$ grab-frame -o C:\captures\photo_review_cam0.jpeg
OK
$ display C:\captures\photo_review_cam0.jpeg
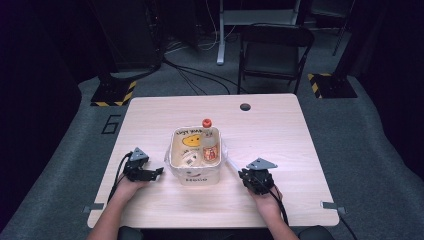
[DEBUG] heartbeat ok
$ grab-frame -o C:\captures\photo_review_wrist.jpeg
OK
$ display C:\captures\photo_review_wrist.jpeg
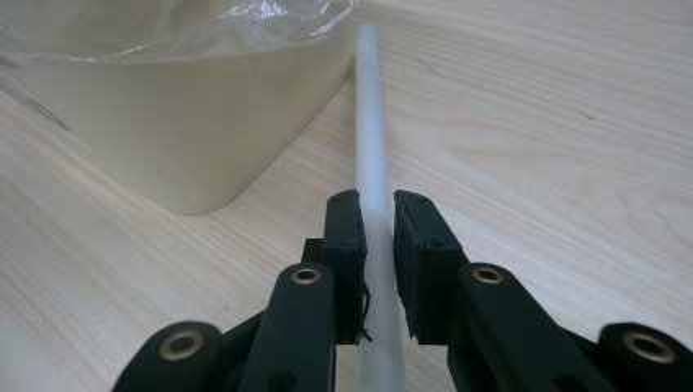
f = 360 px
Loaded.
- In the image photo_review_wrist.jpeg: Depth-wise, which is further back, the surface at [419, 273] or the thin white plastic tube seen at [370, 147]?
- the thin white plastic tube seen at [370, 147]
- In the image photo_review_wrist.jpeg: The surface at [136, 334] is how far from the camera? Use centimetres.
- 13.4 cm
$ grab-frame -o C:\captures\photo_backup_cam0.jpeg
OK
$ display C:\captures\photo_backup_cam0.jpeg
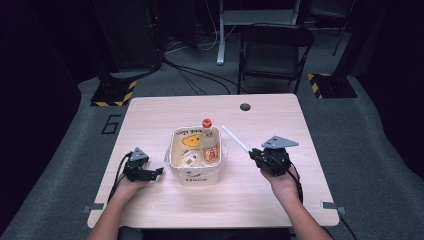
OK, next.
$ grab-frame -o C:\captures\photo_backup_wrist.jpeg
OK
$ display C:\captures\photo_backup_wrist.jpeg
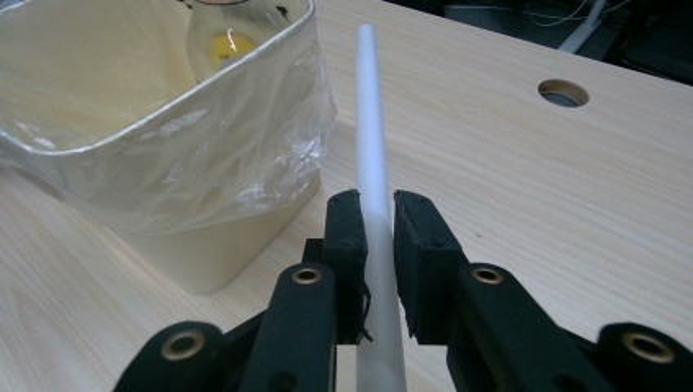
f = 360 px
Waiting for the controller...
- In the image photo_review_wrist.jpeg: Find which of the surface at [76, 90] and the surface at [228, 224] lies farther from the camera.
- the surface at [228, 224]
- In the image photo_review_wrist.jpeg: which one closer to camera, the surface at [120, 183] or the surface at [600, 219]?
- the surface at [600, 219]
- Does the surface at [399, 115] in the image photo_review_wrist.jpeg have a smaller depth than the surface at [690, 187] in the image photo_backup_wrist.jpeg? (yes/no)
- yes
